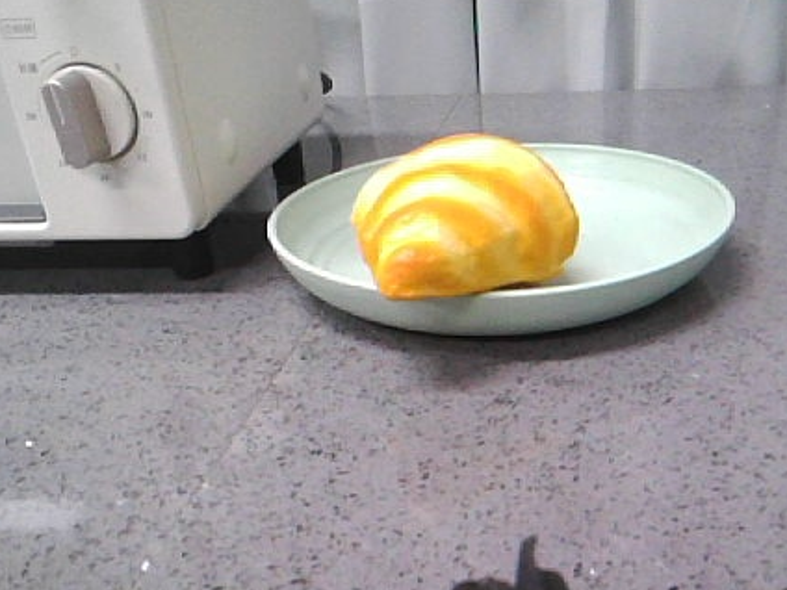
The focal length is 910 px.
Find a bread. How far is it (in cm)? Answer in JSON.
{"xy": [464, 218], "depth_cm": 29.8}
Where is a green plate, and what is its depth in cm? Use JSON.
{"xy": [648, 234], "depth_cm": 40.8}
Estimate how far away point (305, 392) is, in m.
0.32
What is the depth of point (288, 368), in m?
0.33
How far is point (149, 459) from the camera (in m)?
0.28
